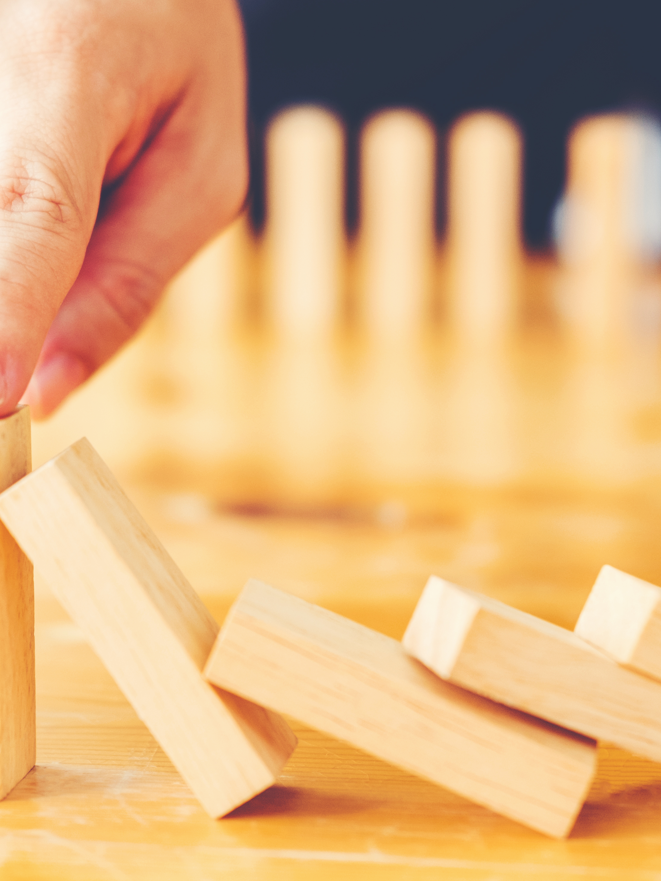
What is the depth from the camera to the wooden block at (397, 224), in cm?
102.8
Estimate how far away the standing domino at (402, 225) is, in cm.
102.8
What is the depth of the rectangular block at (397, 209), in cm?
102.8
